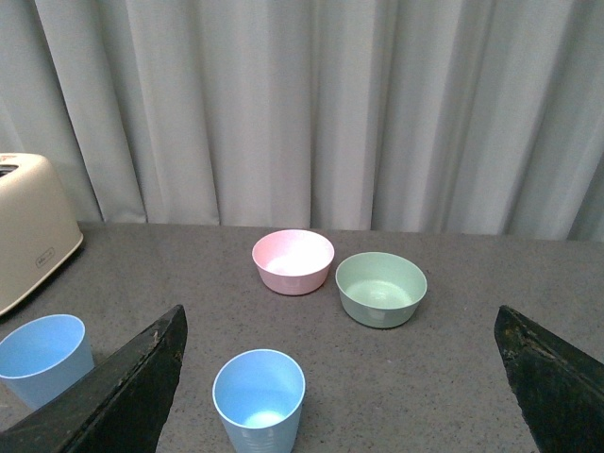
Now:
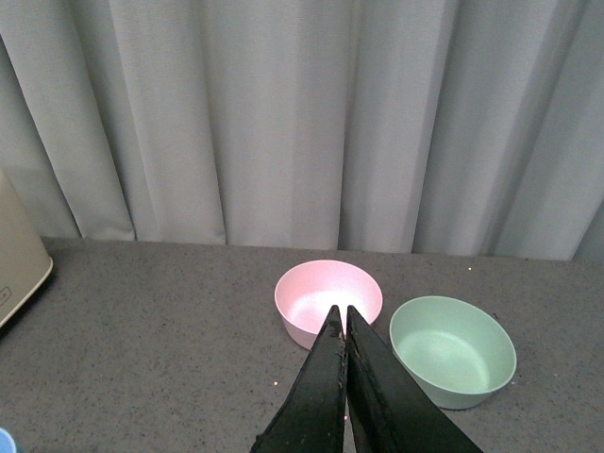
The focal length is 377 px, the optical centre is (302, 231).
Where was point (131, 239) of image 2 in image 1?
[143, 221]
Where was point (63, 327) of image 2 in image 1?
[92, 280]
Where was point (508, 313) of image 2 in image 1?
[438, 270]
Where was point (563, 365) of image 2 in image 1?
[472, 302]
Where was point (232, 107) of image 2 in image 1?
[223, 113]
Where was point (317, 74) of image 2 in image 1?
[285, 87]
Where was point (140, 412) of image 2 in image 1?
hidden
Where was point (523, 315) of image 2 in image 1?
[450, 271]
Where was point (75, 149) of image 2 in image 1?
[103, 147]
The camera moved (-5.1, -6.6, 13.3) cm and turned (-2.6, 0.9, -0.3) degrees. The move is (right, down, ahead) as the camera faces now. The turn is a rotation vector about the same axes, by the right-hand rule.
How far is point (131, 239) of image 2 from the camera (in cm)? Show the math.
Same point in image 1: (143, 221)
Lens distortion: small
Without the rotation = (143, 221) rotated by (2.6, -0.9, 0.3) degrees = (136, 203)
Shift in y = 203 − 239 = -36 px
Pixels from centre = 203 − 231 = -28 px
Depth = (focal length × move down − pixels from centre × move ahead) ÷ shift = (377 × (-6.6) − (-28) × 13.3) ÷ (-36) = (-2488.2 − (-372.4)) ÷ (-36) = -2115.8 ÷ (-36) = 58.8 cm
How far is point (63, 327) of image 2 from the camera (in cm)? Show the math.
Same point in image 1: (92, 280)
Lens distortion: small
Without the rotation = (92, 280) rotated by (2.6, -0.9, 0.3) degrees = (85, 262)
Shift in y = 262 − 327 = -65 px
Pixels from centre = 262 − 231 = 31 px
Depth = (focal length × move down − pixels from centre × move ahead) ÷ shift = (377 × (-6.6) − 31 × 13.3) ÷ (-65) = (-2488.2 − 412.3) ÷ (-65) = -2900.5 ÷ (-65) = 44.6 cm
